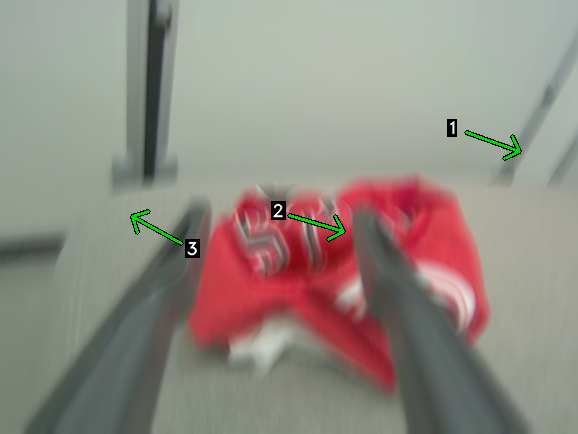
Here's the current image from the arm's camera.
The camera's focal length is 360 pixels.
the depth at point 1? 1148 mm
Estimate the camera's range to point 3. 356 mm
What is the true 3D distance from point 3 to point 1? 1217 mm
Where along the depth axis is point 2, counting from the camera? 220 mm
